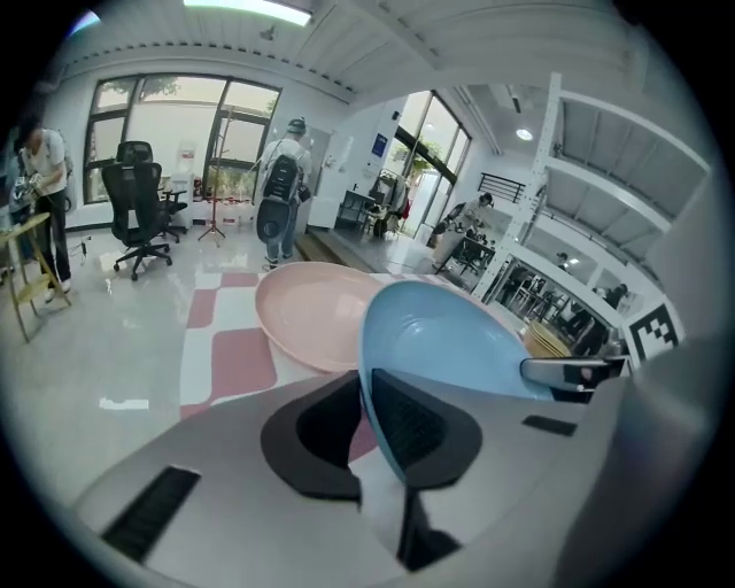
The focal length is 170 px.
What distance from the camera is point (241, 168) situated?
7.310 feet

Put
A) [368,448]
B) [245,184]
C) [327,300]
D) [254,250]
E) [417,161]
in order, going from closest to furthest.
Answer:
[368,448] → [327,300] → [254,250] → [245,184] → [417,161]

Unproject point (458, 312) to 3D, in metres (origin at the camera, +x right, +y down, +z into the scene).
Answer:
(0.111, 0.029, 0.190)

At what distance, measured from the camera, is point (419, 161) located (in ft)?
14.16

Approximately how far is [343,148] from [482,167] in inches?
241.76

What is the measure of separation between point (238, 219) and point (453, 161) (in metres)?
6.60

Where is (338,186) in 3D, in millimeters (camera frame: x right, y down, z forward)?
(-477, -1776, 2746)

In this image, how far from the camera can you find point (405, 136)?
11.303 feet

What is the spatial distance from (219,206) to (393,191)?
3.46 m

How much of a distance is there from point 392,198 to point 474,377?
430.7cm

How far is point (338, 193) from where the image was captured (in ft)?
9.22

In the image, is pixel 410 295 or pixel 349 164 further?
pixel 349 164

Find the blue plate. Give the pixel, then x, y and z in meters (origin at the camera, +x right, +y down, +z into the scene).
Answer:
[448, 345], at (0.087, 0.060, 0.167)

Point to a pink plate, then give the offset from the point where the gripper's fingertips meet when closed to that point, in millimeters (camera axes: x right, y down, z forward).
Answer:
[310, 316], offset (-88, -13, 135)

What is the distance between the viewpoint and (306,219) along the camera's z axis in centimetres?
281.2

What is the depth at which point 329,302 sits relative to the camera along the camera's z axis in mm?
287

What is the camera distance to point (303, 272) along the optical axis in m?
0.30

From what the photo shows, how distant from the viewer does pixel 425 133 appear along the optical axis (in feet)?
12.27

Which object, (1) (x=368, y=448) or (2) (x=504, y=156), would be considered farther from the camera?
(2) (x=504, y=156)

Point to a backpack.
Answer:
(281, 191)
